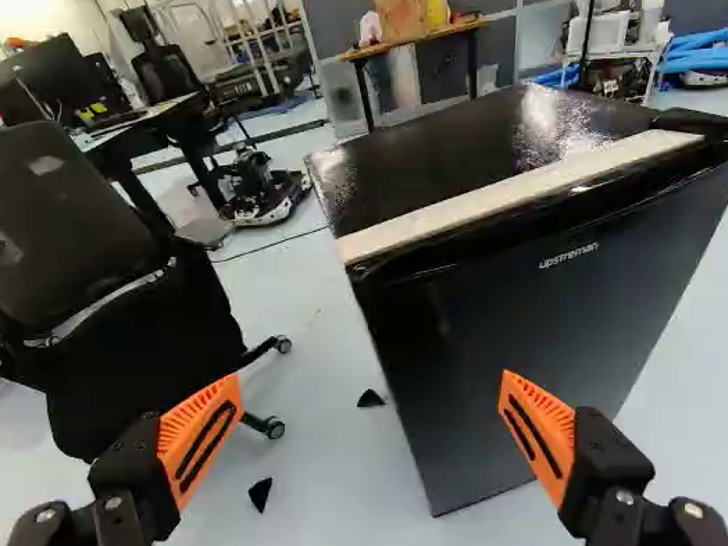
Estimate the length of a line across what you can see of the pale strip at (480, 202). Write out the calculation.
True size ≈ 40.3 cm
Endpoints: (340, 252), (683, 132)
Size in the image = sqrt((683 - 340)^2 + (252 - 132)^2) = 363 px
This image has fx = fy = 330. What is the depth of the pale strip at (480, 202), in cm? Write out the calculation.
Distance from the camera = focal length * true size / size in the image = 330 * 40.3 / 363 = 36.6 cm
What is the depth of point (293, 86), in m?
5.617
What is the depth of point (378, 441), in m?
1.026
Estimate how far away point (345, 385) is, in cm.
120.6
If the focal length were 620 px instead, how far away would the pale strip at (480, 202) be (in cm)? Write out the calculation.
Distance from the camera = focal length * true size / size in the image = 620 * 40.3 / 363 = 68.8 cm
